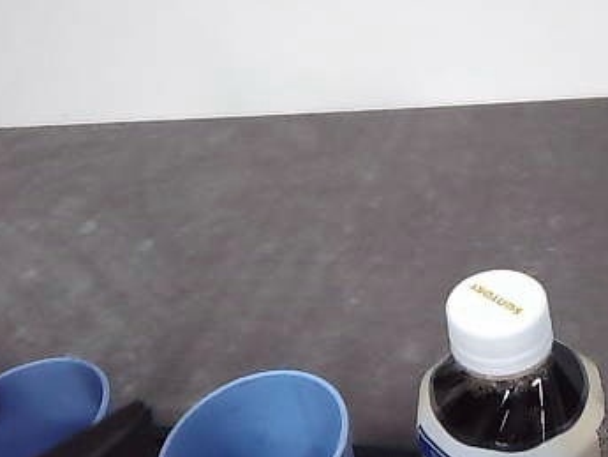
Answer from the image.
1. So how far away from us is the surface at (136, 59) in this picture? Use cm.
Around 84.9 centimeters.
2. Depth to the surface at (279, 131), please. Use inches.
It's about 31.8 inches away.
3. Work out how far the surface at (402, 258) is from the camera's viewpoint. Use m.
About 0.593 meters from the camera.
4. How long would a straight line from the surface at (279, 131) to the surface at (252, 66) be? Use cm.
About 7.0 centimeters apart.
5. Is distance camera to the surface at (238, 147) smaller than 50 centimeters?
nope
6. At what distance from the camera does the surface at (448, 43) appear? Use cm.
About 73.3 centimeters from the camera.
